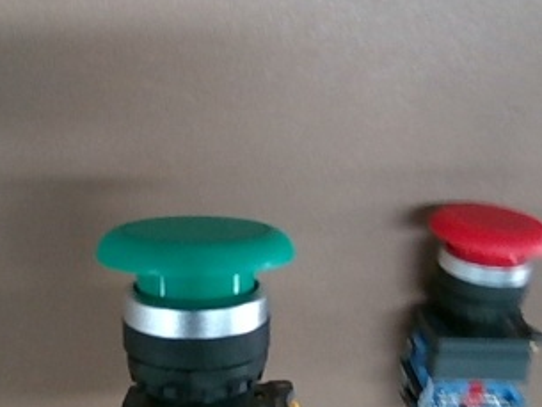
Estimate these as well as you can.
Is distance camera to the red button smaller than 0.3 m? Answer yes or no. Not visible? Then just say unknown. Yes.
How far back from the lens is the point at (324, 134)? Around 0.228 m.
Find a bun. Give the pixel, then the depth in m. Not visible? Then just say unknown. unknown
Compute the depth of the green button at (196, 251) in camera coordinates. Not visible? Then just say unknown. Maybe 0.127 m.
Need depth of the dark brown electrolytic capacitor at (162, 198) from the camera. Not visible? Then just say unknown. unknown
